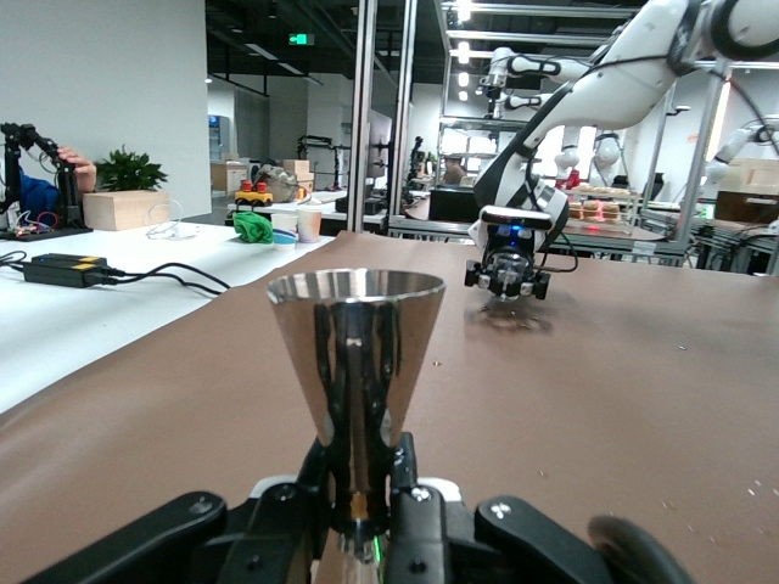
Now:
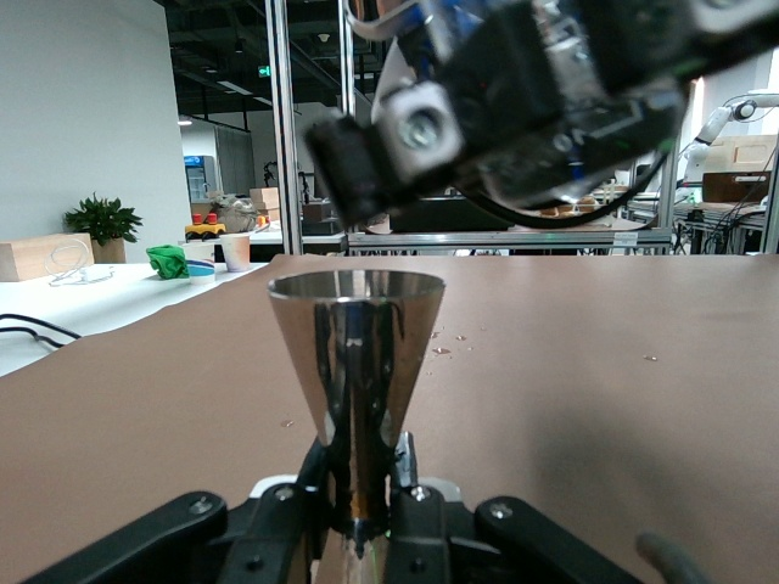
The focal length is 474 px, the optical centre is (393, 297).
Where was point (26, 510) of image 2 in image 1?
[300, 396]
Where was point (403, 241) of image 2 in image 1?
[438, 228]
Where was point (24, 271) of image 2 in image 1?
[121, 222]
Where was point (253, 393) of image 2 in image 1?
hidden
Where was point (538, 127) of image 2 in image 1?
moved
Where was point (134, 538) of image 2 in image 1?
on the gripper
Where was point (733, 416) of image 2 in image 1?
[745, 389]
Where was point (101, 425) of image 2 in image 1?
hidden
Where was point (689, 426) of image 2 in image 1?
[716, 392]
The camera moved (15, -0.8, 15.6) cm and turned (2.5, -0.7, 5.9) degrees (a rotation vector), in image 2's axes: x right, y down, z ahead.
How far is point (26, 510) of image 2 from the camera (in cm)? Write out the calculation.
Same point in image 1: (300, 396)
Lens distortion: small
With the camera's turn undone = (300, 396) rotated by (-2.5, 0.7, -5.9) degrees = (317, 426)
Disparity in x = 317 - 26 = 291 px
Pixels from centre = 317 - 393 = -76 px
Depth = (focal length · move right - pixels from centre · move ahead) / disparity = (474 · 15 - (-76) · 15.6) / 291 = (7110 - (-1185.6)) / 291 = 8295.6 / 291 = 28.5 cm
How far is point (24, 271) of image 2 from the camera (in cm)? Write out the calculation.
Same point in image 1: (121, 222)
Lens distortion: small
With the camera's turn undone = (121, 222) rotated by (-2.5, 0.7, -5.9) degrees = (125, 271)
Disparity in x = 125 - 24 = 101 px
Pixels from centre = 125 - 393 = -268 px
Depth = (focal length · move right - pixels from centre · move ahead) / disparity = (474 · 15 - (-268) · 15.6) / 101 = (7110 - (-4180.8)) / 101 = 11290.8 / 101 = 111.8 cm
